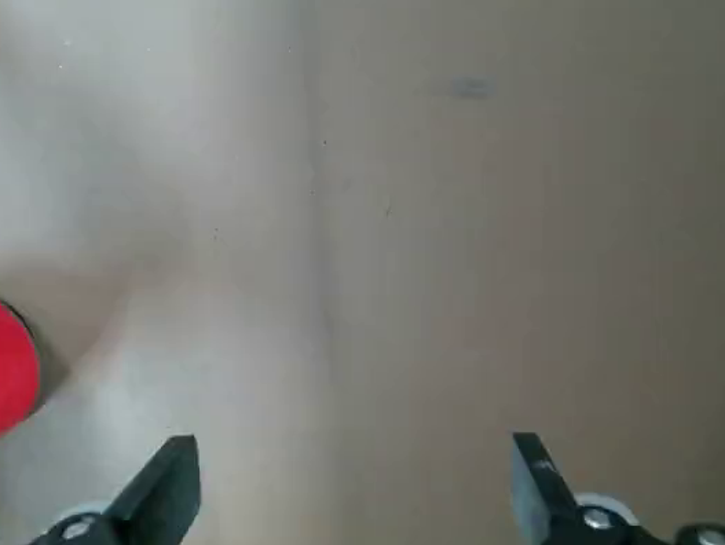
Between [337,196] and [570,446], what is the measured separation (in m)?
0.39

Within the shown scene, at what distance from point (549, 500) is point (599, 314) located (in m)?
0.52

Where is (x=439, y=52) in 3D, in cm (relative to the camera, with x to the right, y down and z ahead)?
(8.0, -22.9, 54.2)

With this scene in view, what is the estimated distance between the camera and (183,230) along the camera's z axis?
1.975 feet

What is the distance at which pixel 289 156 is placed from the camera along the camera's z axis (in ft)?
1.89

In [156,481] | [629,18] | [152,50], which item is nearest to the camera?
[156,481]

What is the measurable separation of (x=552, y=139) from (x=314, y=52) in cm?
26.7

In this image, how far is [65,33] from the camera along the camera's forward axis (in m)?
0.57

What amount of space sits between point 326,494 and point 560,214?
42.3cm

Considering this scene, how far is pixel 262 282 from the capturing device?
60.5 centimetres

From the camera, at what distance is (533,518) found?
0.12 meters

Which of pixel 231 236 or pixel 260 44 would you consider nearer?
pixel 260 44

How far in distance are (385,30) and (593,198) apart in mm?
282

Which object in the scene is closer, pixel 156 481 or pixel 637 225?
pixel 156 481

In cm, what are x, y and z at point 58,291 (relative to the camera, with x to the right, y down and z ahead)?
(-34.9, 2.1, 62.8)

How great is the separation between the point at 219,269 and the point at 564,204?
15.20 inches

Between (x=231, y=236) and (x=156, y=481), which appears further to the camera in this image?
(x=231, y=236)

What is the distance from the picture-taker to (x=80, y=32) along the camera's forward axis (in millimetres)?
572

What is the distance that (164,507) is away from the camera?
125 millimetres

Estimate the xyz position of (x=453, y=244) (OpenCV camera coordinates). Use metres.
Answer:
(0.099, -0.031, 0.577)

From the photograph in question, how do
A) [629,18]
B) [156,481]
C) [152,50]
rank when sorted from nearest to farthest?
[156,481] → [629,18] → [152,50]

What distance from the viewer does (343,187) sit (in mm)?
577

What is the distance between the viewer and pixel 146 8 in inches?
22.10
